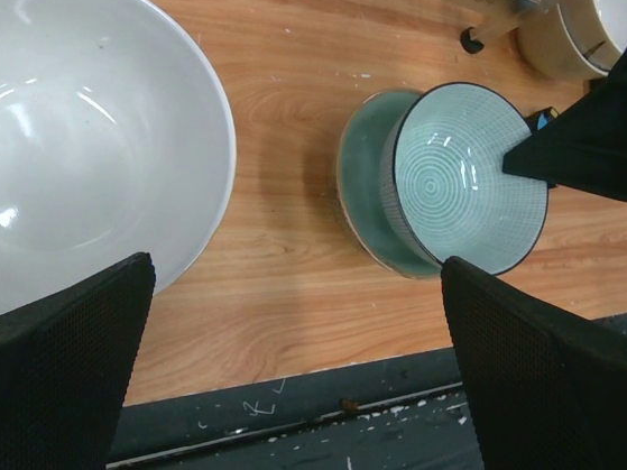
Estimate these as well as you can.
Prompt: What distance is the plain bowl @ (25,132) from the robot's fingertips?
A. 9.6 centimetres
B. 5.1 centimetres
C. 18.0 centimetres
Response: C

